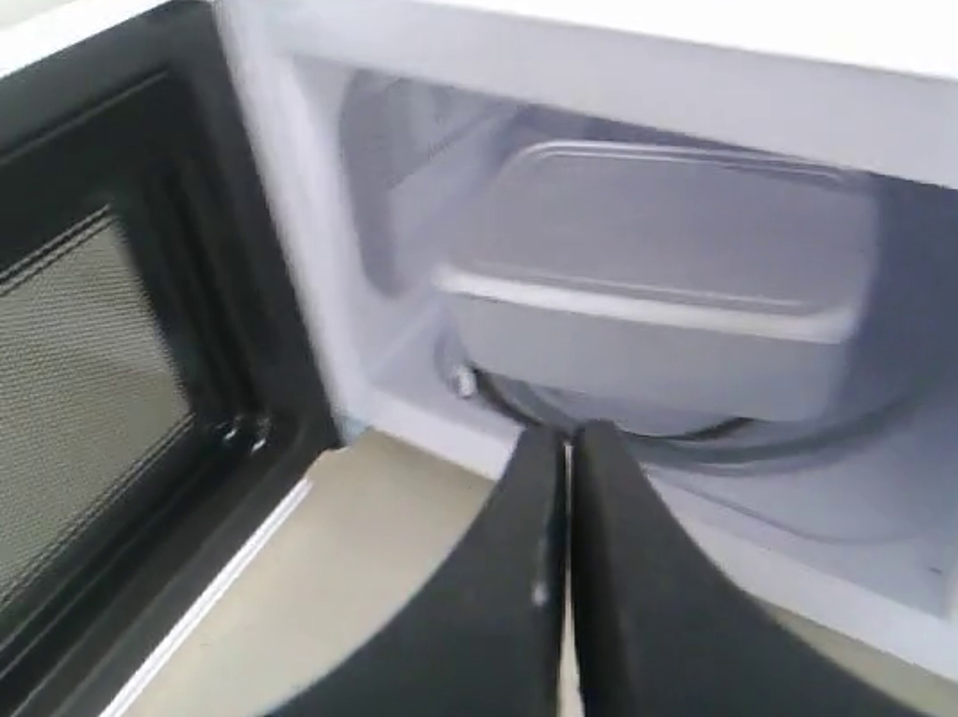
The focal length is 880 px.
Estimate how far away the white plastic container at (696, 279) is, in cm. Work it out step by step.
Real size ≈ 19.3 cm
Edge pixels: (461, 237), (864, 304)
Size in pixels = √((864 − 461)² + (304 − 237)²) = 409 px
Depth = focal length × real size / size in pixels = 880 × 19.3 / 409 = 41.5 cm
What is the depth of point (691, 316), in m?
0.371
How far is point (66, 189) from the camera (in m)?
0.318
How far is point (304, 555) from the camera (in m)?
0.415
